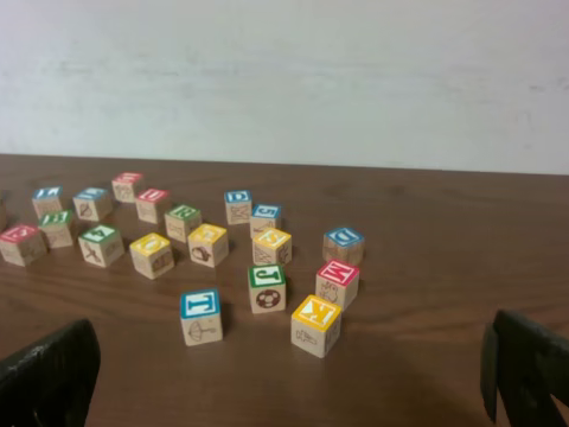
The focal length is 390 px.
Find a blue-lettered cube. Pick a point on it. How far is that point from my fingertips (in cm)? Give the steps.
Where the fingertips would meet: pixel (285, 353), depth ~ 9.5 cm
Blue-lettered cube: pixel (344, 241), depth ~ 38.3 cm
Forward = object depth - fingertip depth = 38.3 - 9.5 = 28.8 cm
Right of the fingertips ~ 5.8 cm
Down from the fingertips ~ -0.5 cm
Straight-line distance = sqrt(forward**2 + right**2 + down**2) = sqrt(28.8**2 + 5.8**2 + (-0.5)**2) = 29.4 cm
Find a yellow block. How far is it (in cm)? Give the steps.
Position in the image: (318, 312)
Opposite edges: (300, 305), (333, 320)
Span in the image = sqrt((333 - 300)**2 + (320 - 305)**2) = 36 px
True span ~ 2.8 cm
Depth = focal length * true span / span in the image = 390 * 2.8 / 36 = 30.3 cm
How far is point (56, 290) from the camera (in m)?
0.37
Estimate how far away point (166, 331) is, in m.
0.32
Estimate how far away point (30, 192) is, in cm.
54.4
